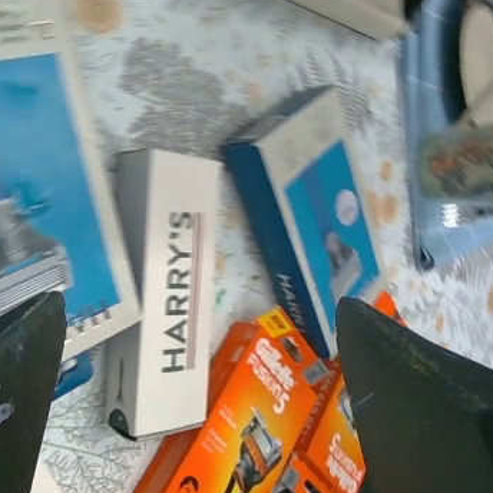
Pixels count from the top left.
### Would the gripper still be short of the blue-and-white box at [290, 162] after advancing 30 cm in the direction it points? Yes or no?
no

### Is the white box at [168, 192] still farther away than 30 cm along the line the tool tip is pointing? Yes or no?
no

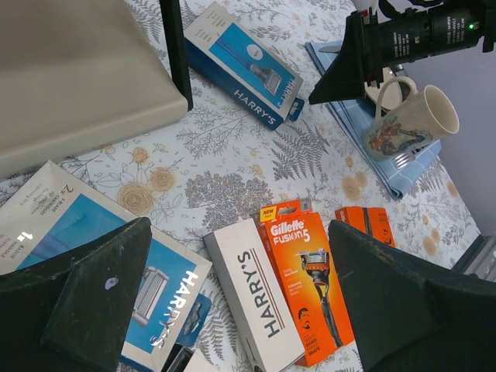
### Would the gripper still be short of the blue-and-white box at [222, 50] after advancing 60 cm in the direction it points? Yes or no?
no

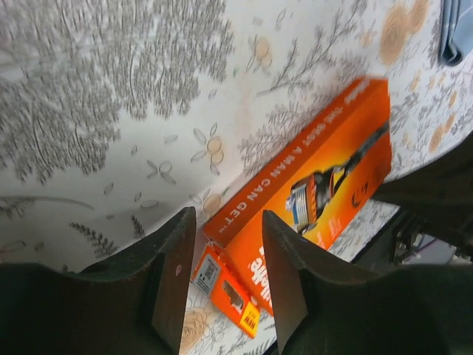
### Would the gripper still be short of the blue cloth at [457, 18] after advancing 18 cm in the direction it points? Yes or no?
yes

